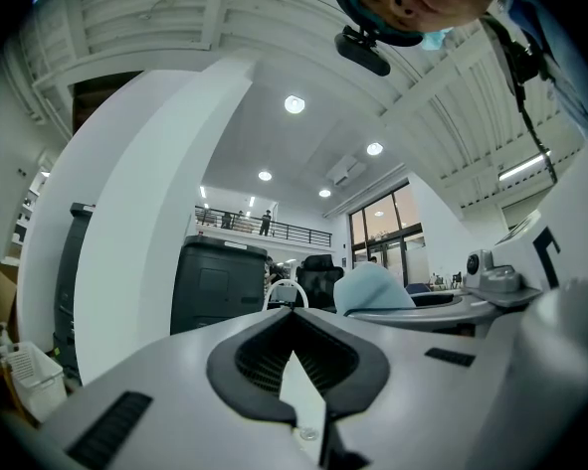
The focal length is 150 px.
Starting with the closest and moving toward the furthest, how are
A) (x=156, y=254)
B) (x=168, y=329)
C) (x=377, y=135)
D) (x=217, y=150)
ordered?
(x=156, y=254) < (x=168, y=329) < (x=377, y=135) < (x=217, y=150)

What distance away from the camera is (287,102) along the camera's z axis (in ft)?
8.449

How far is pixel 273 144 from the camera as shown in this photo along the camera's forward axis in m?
3.801

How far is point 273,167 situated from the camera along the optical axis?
4.555 meters

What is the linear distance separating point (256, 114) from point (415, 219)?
5099 mm

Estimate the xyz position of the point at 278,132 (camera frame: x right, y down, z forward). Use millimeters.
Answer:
(-403, -2691, 3477)

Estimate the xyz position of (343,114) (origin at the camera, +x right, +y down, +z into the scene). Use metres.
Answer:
(0.446, -1.067, 1.091)

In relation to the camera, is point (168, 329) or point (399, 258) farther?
point (399, 258)

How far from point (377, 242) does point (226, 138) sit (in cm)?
572.5

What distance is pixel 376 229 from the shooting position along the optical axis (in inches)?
193.38

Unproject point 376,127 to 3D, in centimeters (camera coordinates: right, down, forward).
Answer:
(79.1, -102.4, 115.4)

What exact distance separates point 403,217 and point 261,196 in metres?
5.029

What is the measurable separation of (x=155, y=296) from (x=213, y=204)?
17.807 feet

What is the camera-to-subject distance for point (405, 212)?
4005 millimetres

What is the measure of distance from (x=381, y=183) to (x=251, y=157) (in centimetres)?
427.5

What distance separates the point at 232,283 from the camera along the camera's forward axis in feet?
2.361

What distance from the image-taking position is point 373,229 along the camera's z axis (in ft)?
16.518

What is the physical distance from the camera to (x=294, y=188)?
5.408m

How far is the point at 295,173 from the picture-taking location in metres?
4.776

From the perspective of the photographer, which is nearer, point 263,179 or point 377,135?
point 377,135

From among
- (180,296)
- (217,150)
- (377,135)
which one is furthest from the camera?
(217,150)

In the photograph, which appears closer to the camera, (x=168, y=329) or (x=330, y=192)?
(x=168, y=329)

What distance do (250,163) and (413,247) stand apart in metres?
5.562
